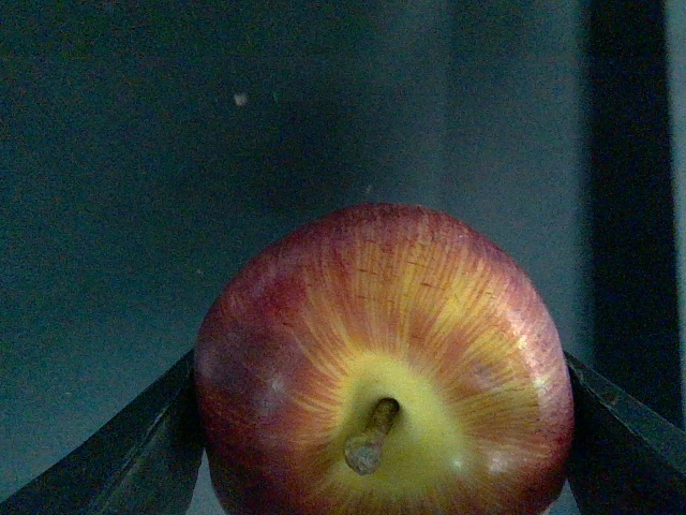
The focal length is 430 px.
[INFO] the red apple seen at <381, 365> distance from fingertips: 3.2 centimetres
